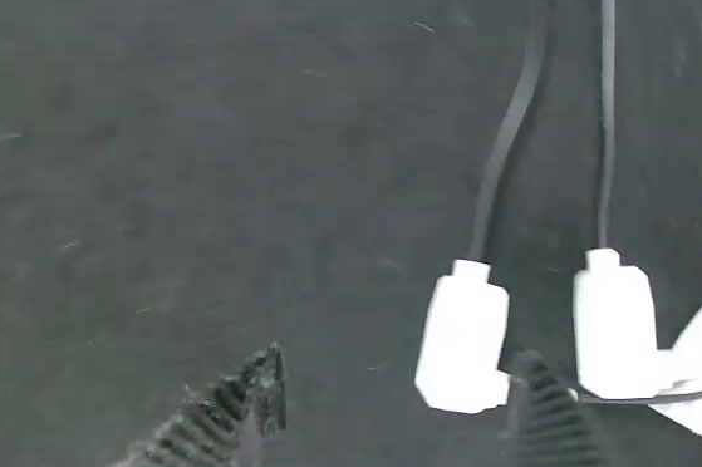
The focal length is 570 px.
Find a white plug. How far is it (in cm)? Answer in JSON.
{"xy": [462, 342], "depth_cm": 21.7}
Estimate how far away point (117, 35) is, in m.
0.22
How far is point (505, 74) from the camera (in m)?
0.23
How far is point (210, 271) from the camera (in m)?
0.23
